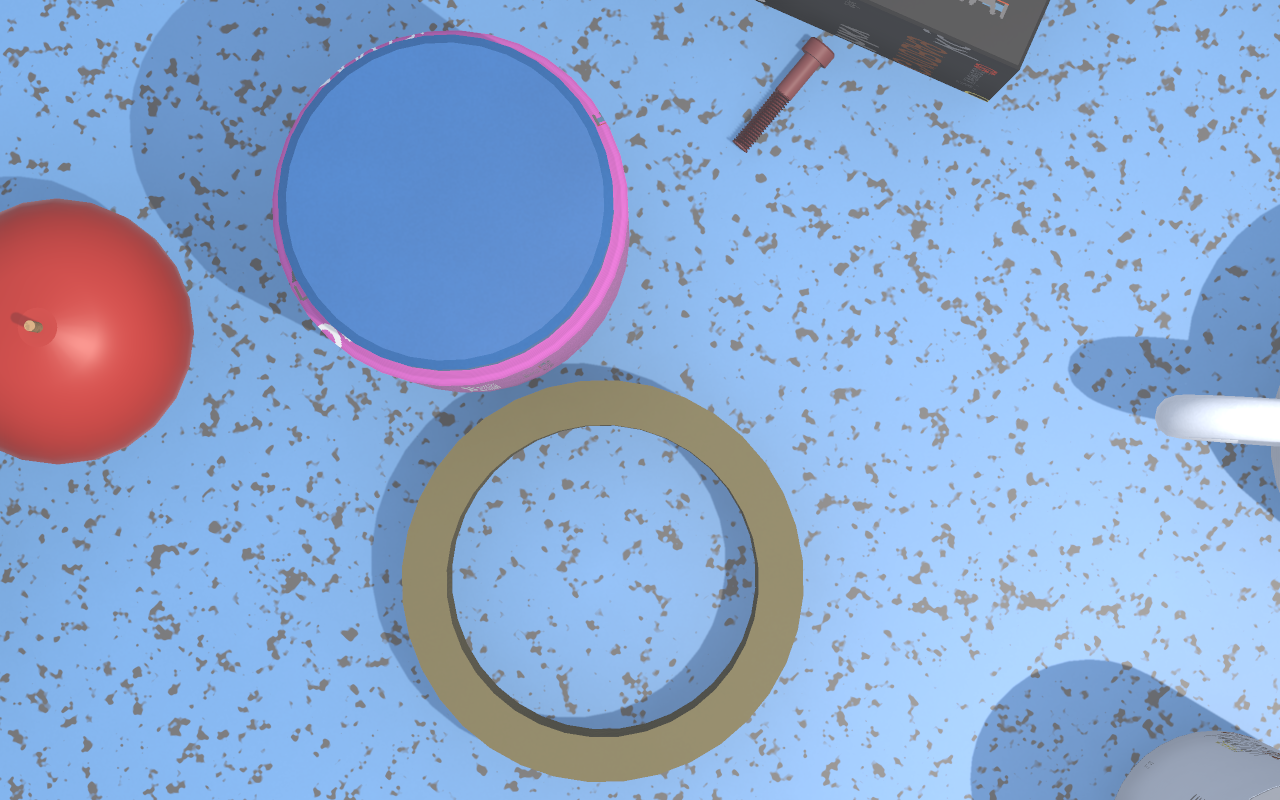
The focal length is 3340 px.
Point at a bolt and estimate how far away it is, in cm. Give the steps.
Position in the image: (785, 91)
Opposite edges: (739, 147), (824, 44)
Size in pixels = sqrt((824 - 739)^2 + (147 - 44)^2) = 134 px
True size: about 3.3 cm
Depth = focal length * true size / size in pixels = 3340 * 3.3 / 134 = 82.3 cm
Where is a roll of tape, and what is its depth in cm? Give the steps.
Position in the image: (551, 736)
Opposite edges: (402, 580), (802, 580)
Size in pixels = 802 - 402 = 400 px
True size: about 9.7 cm
Depth = focal length * true size / size in pixels = 3340 * 9.7 / 400 = 81.0 cm
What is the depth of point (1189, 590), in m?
0.836
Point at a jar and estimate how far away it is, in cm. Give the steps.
Position in the image: (453, 211)
Opposite edges: (443, 31), (457, 391)
Size in pixels = sqrt((457 - 443)^2 + (391 - 31)^2) = 360 px
True size: about 8.0 cm
Depth = focal length * true size / size in pixels = 3340 * 8.0 / 360 = 74.2 cm
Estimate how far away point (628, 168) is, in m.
0.838
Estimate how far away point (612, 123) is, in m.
0.838
